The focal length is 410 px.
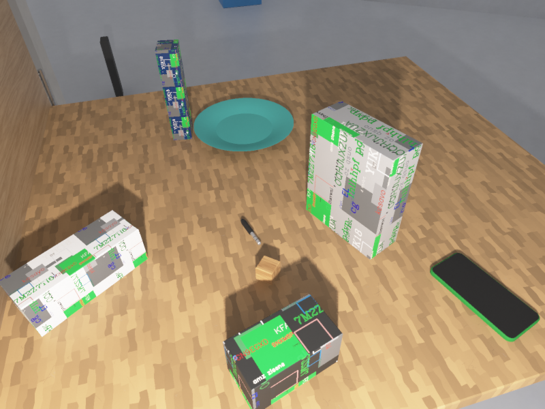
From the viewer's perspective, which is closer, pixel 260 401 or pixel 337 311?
pixel 260 401

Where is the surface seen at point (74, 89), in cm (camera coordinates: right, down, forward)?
(-116.7, -67.7, 242.4)

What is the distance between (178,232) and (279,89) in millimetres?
559

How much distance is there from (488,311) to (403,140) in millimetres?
276

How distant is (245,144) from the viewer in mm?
910

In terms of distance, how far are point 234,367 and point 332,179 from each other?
0.320 meters

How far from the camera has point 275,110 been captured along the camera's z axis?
1003 mm

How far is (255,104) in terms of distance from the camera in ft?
3.364

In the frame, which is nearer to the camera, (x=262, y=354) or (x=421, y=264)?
(x=262, y=354)

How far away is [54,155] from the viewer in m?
0.900

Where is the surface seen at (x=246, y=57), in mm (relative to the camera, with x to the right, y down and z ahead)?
(-169, -973, 2725)

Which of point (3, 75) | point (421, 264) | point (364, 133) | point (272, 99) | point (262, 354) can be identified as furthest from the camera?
point (272, 99)

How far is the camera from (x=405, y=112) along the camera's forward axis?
101.3cm

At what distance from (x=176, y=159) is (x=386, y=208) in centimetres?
48.0

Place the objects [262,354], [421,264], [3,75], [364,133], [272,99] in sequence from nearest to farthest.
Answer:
[262,354], [364,133], [421,264], [3,75], [272,99]

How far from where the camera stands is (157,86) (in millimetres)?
2442

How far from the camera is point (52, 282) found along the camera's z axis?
562 millimetres

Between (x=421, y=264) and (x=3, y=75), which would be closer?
(x=421, y=264)

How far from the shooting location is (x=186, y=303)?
61.8cm

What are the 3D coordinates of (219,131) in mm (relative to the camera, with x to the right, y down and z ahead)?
(-124, -168, 954)

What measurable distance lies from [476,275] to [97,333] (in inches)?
22.55

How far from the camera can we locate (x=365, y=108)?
1.030 metres

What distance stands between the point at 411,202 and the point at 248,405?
469 millimetres
